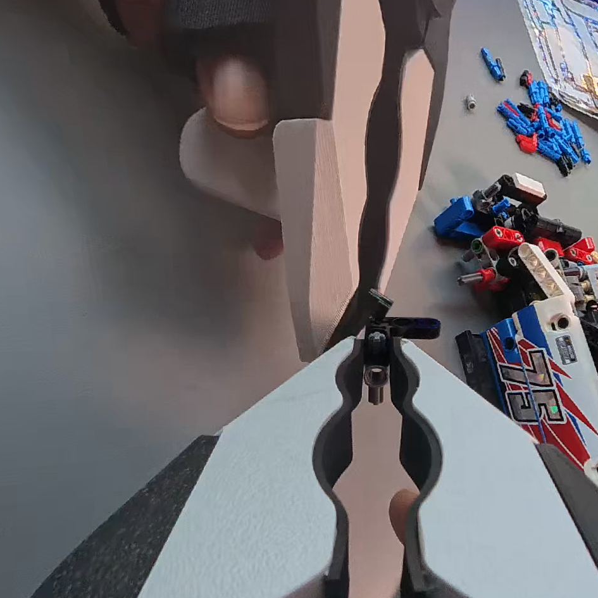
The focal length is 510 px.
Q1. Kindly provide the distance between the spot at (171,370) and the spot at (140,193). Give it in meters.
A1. The real-world distance between the spot at (171,370) and the spot at (140,193) is approximately 0.064 meters.

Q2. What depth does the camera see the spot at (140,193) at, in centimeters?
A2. The spot at (140,193) appears at a camera distance of 19.3 centimeters.

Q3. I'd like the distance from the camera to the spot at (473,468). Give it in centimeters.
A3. Relative to the camera, the spot at (473,468) sits at a depth of 8.1 centimeters.

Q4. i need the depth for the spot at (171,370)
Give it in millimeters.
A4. From the viewpoint of this photo, the spot at (171,370) is 166 millimeters away.

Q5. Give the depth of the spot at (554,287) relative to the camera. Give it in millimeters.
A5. The range from the camera to the spot at (554,287) is 225 millimeters.

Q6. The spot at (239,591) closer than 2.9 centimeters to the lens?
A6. no

